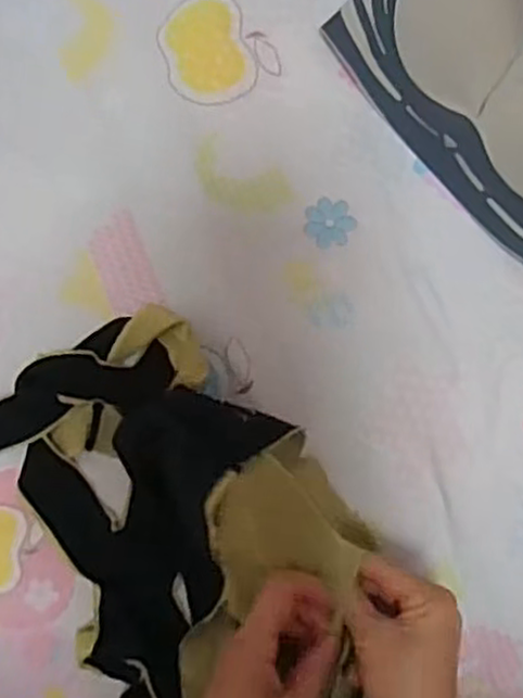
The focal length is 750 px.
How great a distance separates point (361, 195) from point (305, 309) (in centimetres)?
9.6

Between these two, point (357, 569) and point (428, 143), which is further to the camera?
point (428, 143)

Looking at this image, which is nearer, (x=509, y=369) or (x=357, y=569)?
(x=357, y=569)

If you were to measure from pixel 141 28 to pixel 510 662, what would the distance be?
53.7 centimetres

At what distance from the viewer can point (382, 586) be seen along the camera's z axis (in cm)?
47.8

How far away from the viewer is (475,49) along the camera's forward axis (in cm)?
50.9

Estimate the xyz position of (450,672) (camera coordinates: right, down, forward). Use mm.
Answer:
(108, 176, 449)

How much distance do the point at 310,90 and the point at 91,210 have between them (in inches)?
7.48

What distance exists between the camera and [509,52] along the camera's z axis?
1.660 ft

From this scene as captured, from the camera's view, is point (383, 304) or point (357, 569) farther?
point (383, 304)

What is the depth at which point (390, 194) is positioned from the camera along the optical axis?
0.547 m

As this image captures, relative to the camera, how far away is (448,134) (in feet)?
1.728

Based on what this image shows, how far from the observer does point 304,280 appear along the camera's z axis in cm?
55.6

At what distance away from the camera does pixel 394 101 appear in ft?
1.776

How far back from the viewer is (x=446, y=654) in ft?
1.474

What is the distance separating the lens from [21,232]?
0.567 meters

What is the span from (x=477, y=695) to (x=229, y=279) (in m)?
0.335

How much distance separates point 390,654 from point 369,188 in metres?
0.305

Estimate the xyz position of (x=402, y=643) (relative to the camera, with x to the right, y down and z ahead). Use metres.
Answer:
(0.080, 0.159, 0.447)

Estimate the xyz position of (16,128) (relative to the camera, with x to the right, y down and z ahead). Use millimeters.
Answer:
(-187, -170, 567)

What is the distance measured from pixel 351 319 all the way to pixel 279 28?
23.5 centimetres
